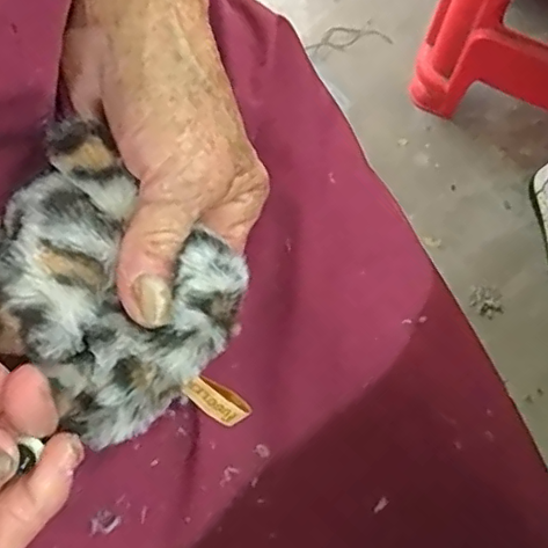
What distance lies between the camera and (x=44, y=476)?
0.726ft

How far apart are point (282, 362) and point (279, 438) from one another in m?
0.037

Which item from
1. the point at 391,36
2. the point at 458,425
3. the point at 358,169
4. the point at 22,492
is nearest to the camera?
the point at 22,492

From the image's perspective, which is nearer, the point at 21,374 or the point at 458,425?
the point at 21,374

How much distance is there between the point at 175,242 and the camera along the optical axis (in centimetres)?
23.3

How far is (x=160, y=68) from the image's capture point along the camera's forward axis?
22.0 cm

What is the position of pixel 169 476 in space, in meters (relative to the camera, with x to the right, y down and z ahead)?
(-0.048, 0.094, 0.311)

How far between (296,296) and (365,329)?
0.037m

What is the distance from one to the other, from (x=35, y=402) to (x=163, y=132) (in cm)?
9.9

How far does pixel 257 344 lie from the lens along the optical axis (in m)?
0.322

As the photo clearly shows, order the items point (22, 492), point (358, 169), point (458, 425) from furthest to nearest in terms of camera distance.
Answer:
point (358, 169) > point (458, 425) > point (22, 492)

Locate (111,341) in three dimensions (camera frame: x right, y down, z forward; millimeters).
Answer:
(-58, 24, 239)

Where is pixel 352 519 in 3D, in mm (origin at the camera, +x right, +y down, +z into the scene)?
(37, 116, 312)

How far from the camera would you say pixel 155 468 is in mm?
309

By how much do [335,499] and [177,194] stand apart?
0.173 meters

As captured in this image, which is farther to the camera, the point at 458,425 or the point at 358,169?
the point at 358,169

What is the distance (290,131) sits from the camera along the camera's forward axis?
333 mm

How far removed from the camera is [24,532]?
0.723 feet

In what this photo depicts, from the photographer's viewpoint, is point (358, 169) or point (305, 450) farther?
point (358, 169)

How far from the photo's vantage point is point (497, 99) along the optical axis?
3.394 ft

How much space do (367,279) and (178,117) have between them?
0.449ft

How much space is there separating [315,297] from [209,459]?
90mm

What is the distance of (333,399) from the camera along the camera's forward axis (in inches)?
12.54
